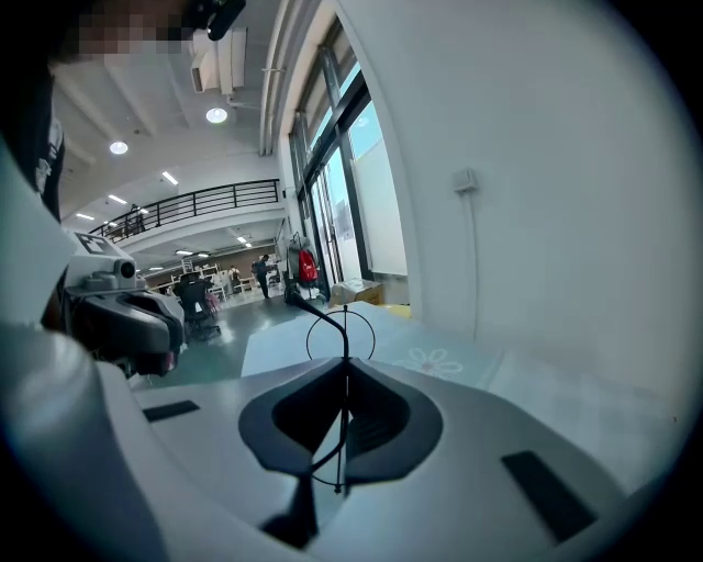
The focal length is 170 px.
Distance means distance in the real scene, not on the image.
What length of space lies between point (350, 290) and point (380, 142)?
1.41 meters

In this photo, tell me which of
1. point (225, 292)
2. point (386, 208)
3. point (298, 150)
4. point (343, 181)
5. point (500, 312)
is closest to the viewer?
point (500, 312)

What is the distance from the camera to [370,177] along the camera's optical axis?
1.56 m

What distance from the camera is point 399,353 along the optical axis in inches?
16.35

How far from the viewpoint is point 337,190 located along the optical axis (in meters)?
2.25

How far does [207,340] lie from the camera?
7.577 feet

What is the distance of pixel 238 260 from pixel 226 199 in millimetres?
1954

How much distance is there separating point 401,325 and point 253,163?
237.98 inches

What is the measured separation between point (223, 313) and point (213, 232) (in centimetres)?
259.4

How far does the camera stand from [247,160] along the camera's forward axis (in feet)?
13.13

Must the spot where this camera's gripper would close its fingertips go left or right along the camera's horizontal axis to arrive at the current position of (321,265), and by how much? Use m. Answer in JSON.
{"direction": "left", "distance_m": 0.586}

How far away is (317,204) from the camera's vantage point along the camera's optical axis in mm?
3058

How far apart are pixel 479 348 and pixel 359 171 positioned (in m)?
1.96

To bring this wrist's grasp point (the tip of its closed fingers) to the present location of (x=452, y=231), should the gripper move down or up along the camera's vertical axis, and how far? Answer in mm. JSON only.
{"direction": "up", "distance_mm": 254}

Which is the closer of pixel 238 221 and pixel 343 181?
pixel 343 181

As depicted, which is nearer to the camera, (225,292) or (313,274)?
(313,274)

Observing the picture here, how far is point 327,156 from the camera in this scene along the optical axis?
2191mm

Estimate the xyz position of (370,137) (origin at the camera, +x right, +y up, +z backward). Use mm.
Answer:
(212, 1448, -1408)

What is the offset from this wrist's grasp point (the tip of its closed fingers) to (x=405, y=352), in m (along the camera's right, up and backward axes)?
(0.158, -0.152, -0.307)

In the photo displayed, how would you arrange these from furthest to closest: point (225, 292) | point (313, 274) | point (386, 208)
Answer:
point (225, 292)
point (313, 274)
point (386, 208)

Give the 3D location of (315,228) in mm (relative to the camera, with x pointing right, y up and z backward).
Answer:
(-710, 1002, -3296)

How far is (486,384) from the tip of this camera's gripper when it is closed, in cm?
34.1

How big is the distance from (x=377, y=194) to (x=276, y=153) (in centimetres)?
486.3

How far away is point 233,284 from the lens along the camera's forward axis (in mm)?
4656

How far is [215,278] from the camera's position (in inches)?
172.06

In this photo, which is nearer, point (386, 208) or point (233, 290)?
point (386, 208)

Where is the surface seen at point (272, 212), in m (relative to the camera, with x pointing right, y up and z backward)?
(-2.394, 2.017, -4.666)
